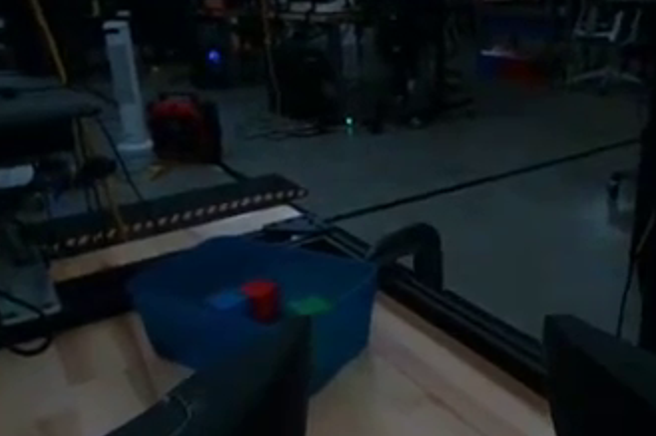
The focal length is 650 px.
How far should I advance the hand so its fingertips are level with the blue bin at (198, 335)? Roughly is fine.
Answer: 36 cm in the pointing direction.
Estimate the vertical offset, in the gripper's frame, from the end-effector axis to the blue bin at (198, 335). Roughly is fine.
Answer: Shift 20 cm down.
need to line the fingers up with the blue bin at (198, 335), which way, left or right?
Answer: Left, I think.
